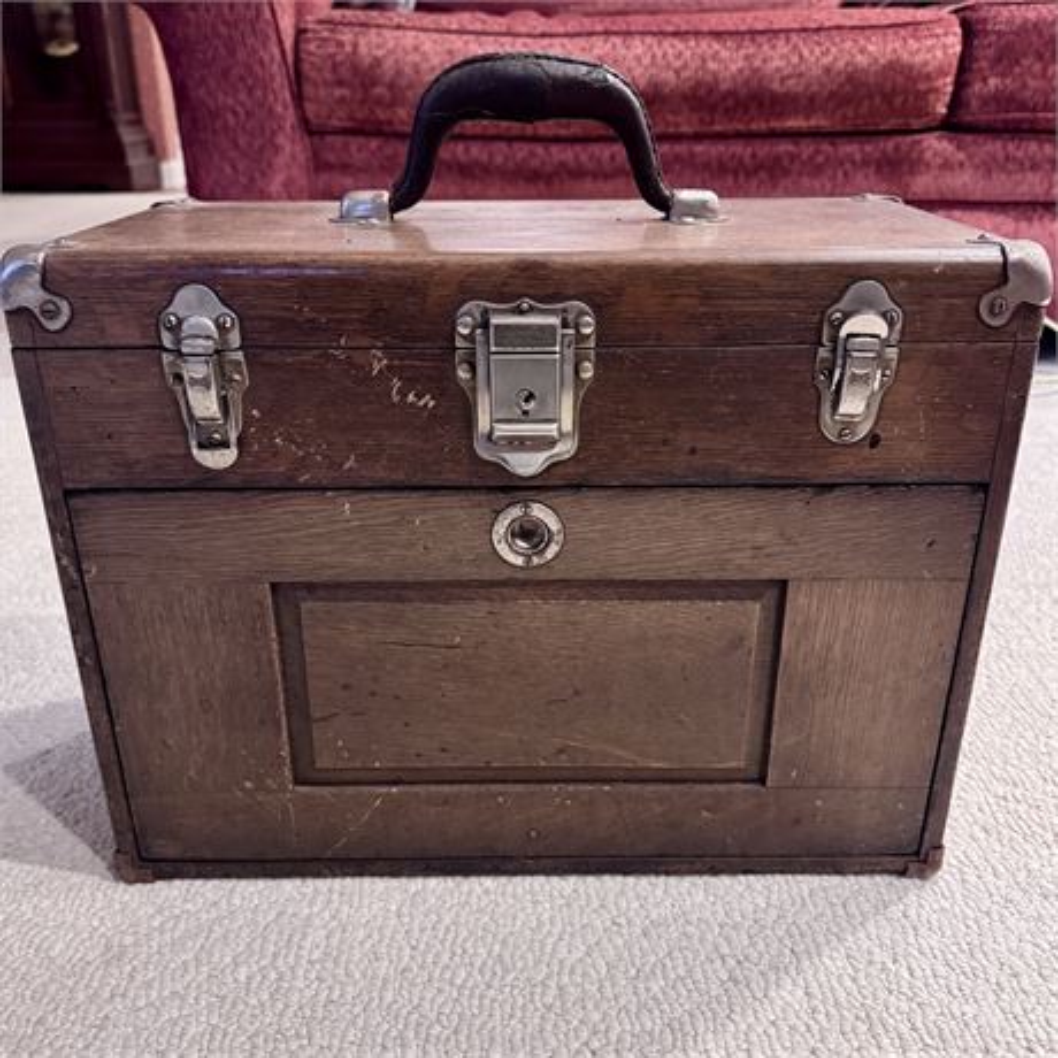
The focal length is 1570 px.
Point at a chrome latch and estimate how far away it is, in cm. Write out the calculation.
Pixel: (205, 371)
Edge pixels: (192, 284), (221, 468)
Apparent size = √((221 - 192)² + (468 - 284)²) = 186 px
Physical size ≈ 7.8 cm
Depth = focal length × physical size / apparent size = 1570 × 7.8 / 186 = 65.8 cm
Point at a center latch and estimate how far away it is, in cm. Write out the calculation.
Pixel: (525, 378)
Edge pixels: (525, 300), (525, 477)
Apparent size = 477 - 300 = 177 px
Physical size ≈ 7.4 cm
Depth = focal length × physical size / apparent size = 1570 × 7.4 / 177 = 65.6 cm
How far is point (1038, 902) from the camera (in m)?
0.75
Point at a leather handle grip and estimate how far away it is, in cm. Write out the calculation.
Pixel: (530, 106)
Edge pixels: (417, 113), (649, 120)
Apparent size = √((649 - 417)² + (120 - 113)²) = 232 px
Physical size ≈ 10.4 cm
Depth = focal length × physical size / apparent size = 1570 × 10.4 / 232 = 70.4 cm
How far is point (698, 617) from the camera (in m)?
0.71
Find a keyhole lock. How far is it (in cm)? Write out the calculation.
Pixel: (527, 534)
Edge pixels: (493, 534), (564, 532)
Apparent size = √((564 - 493)² + (534 - 532)²) = 71 px
Physical size ≈ 3.1 cm
Depth = focal length × physical size / apparent size = 1570 × 3.1 / 71 = 68.5 cm
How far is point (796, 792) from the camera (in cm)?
74.5
